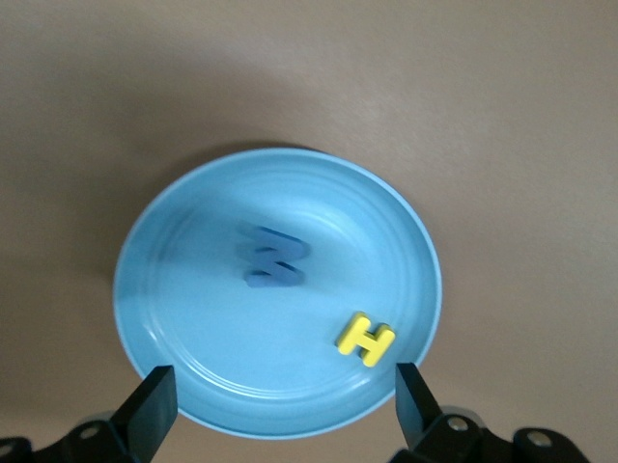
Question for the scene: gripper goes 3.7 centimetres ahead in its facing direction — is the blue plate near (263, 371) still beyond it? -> Yes
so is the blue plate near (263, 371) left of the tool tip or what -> Yes
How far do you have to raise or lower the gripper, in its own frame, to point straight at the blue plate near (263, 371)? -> In the wrist view, the vertical jog that puts the tool tip in line with the blue plate near (263, 371) is 4.8 centimetres down.
